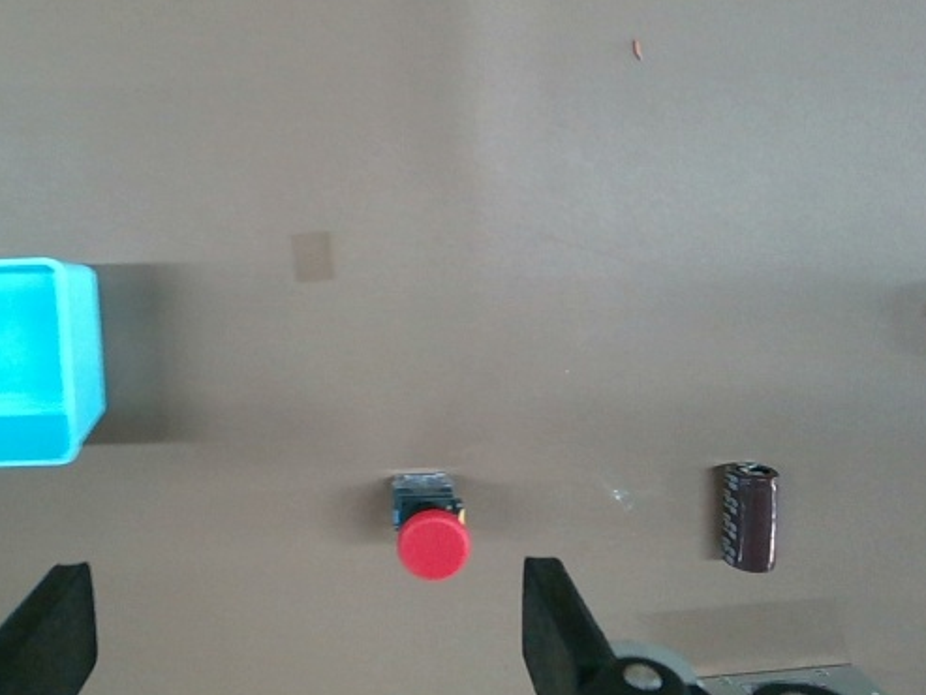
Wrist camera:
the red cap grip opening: 3.7 cm
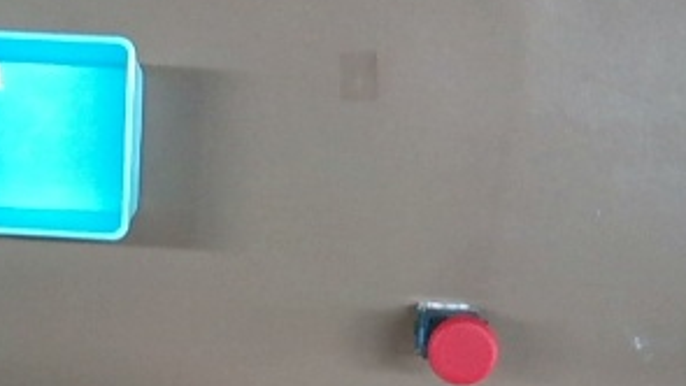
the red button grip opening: 3.8 cm
